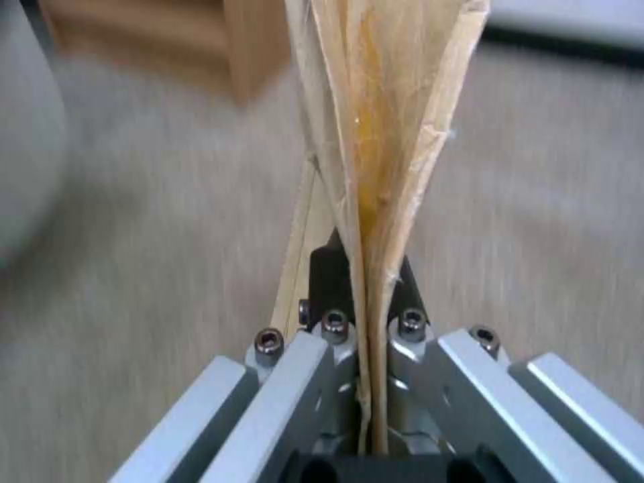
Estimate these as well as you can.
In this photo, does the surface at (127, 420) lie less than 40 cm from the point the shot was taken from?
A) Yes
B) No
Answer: A) Yes
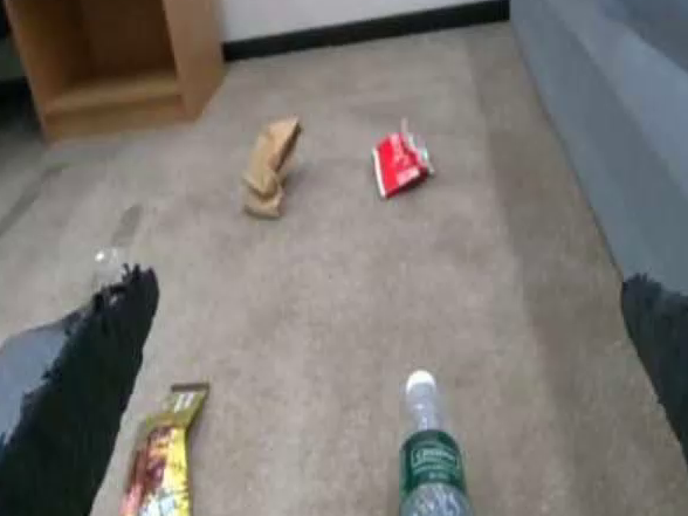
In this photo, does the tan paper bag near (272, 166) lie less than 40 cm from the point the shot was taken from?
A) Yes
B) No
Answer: B) No
